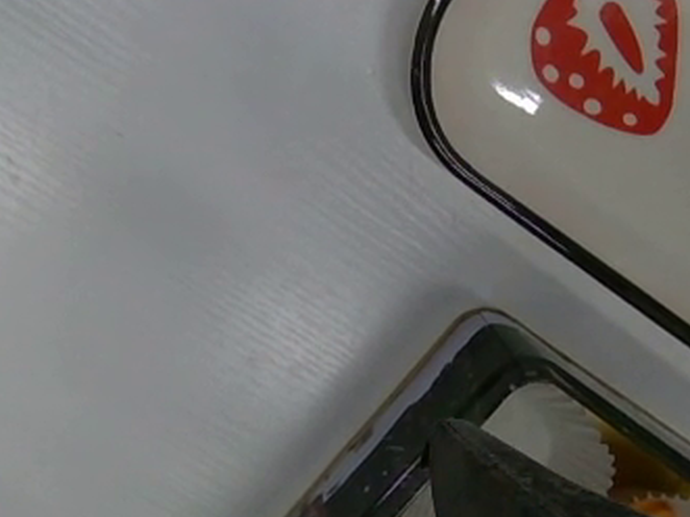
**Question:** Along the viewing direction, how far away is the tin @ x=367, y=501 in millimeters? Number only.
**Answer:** 285

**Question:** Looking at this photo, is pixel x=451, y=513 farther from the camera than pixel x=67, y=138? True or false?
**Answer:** False

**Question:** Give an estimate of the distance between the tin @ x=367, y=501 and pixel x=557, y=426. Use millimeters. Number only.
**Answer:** 76

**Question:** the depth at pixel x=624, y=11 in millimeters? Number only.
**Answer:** 277

